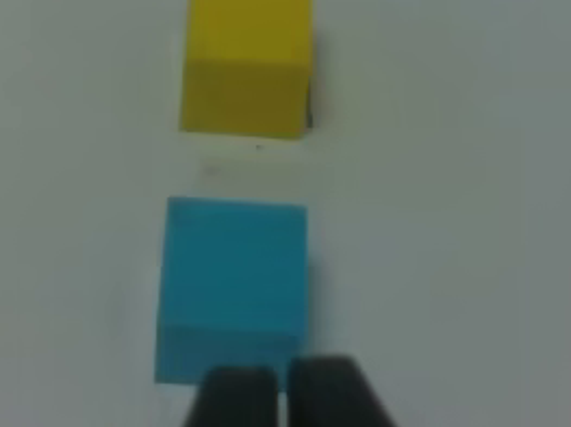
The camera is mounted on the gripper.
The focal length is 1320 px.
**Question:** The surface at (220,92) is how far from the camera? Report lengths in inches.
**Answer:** 16.2 in

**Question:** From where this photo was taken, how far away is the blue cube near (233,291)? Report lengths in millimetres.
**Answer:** 358 mm

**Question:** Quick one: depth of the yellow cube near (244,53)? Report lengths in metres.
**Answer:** 0.400 m

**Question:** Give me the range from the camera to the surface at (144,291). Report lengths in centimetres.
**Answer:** 39.9 cm

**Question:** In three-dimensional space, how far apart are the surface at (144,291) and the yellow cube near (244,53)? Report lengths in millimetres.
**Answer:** 78 mm

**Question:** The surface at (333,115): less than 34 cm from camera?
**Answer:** No

